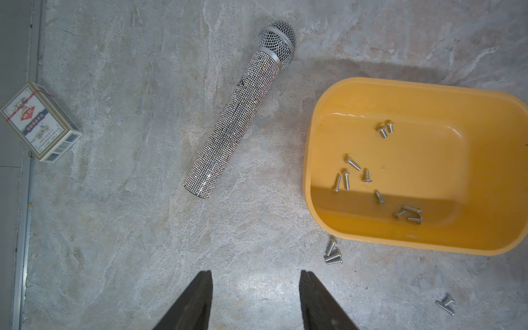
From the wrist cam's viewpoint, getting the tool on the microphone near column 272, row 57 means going up.
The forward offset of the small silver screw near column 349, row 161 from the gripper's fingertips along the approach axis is 6.7 inches.
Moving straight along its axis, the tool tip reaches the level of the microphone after 7.6 inches.
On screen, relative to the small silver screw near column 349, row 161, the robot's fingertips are lower.
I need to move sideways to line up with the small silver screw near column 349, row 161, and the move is 4.9 inches right.
